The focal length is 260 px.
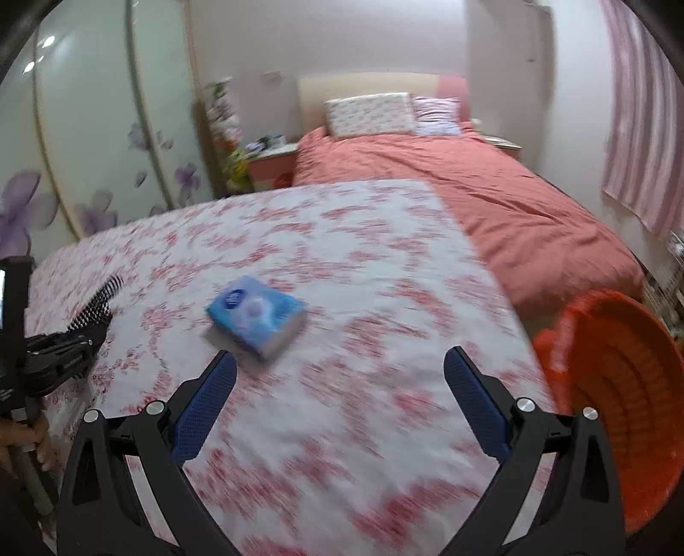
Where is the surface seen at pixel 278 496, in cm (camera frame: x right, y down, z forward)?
(-3.6, 12.4, 10.8)

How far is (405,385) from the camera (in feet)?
0.53

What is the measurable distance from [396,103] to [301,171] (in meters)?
1.06

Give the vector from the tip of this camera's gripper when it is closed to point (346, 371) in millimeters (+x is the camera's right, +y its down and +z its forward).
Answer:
(2, 27, 44)

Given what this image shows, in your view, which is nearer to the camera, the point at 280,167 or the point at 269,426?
the point at 269,426

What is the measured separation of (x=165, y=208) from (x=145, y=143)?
1.526ft

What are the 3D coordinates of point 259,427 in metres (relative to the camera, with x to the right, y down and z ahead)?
(-0.053, 0.096, 0.143)

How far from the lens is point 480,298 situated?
0.21m

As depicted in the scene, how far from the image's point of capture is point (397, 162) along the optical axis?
4.329 ft

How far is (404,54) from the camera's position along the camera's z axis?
1.58 m

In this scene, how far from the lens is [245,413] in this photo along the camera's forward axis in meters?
0.15

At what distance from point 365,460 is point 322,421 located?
0.04 m

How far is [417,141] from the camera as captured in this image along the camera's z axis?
163.7 cm

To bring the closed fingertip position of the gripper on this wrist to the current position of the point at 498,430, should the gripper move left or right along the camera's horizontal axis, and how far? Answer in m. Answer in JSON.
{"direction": "right", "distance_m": 0.046}

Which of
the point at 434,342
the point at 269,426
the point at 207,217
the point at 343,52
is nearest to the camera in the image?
the point at 269,426

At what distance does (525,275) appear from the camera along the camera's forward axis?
0.56 m

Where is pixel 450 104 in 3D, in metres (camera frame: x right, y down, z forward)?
(0.925, -1.475, 1.757)

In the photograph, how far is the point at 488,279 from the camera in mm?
226

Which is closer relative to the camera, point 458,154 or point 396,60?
point 458,154

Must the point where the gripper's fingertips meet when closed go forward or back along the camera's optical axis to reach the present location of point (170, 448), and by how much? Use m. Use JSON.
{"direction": "back", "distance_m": 0.079}

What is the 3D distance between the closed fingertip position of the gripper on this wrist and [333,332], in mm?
70

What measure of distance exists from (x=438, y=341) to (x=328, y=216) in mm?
219

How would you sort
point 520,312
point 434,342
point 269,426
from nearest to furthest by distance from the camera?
1. point 269,426
2. point 434,342
3. point 520,312

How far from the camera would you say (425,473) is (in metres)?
0.11

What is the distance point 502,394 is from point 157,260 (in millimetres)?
399

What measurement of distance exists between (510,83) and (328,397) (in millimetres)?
3016

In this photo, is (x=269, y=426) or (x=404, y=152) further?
(x=404, y=152)
